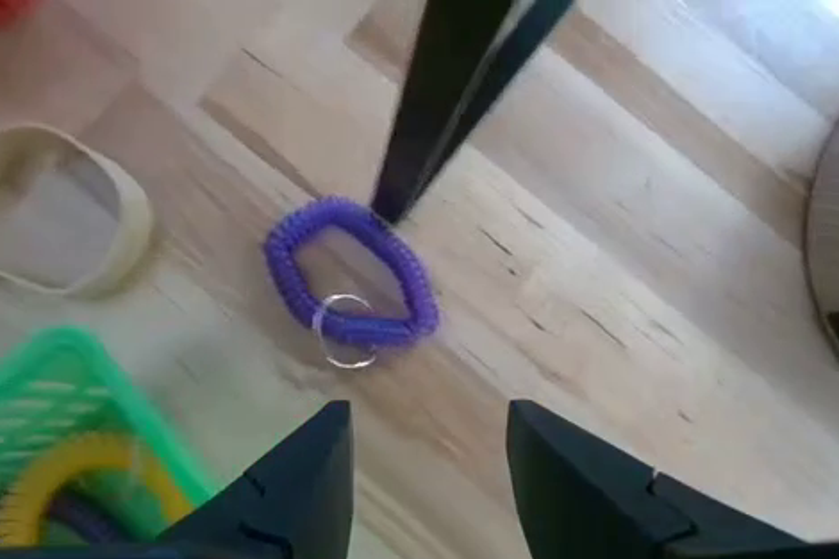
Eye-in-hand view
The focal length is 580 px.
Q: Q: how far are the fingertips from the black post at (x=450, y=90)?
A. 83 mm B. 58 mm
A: B.
